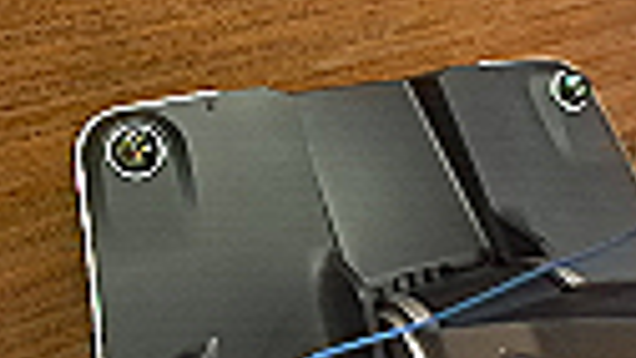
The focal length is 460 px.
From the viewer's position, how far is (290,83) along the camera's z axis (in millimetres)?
593

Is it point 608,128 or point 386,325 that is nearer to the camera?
point 386,325

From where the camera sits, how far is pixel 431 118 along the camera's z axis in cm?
58.3

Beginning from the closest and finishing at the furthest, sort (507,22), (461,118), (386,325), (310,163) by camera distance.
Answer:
(386,325)
(310,163)
(461,118)
(507,22)

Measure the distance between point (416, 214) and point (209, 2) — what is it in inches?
19.86

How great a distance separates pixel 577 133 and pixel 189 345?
53.0 centimetres

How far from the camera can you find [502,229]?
52.7 cm

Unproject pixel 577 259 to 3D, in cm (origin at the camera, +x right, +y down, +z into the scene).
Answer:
(28.1, 8.8, 52.5)

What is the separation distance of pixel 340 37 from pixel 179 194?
39.6 centimetres

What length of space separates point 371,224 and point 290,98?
0.163m

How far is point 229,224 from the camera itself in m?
0.436

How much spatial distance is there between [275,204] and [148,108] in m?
0.162

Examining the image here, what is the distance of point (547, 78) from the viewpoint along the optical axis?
2.025ft

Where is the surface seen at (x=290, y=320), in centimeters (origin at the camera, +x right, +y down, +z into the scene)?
(-2.6, 12.8, 41.8)

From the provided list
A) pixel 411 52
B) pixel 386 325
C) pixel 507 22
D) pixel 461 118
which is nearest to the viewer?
pixel 386 325

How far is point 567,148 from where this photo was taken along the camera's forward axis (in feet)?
1.953

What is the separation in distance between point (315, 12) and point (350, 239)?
0.440 meters

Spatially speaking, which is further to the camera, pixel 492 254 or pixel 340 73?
pixel 340 73

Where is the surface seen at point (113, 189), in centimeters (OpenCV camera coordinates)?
(-19.2, 1.0, 41.6)

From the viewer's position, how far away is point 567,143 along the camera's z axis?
0.598 m

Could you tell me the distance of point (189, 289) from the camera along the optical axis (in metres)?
0.408

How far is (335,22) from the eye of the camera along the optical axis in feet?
2.425
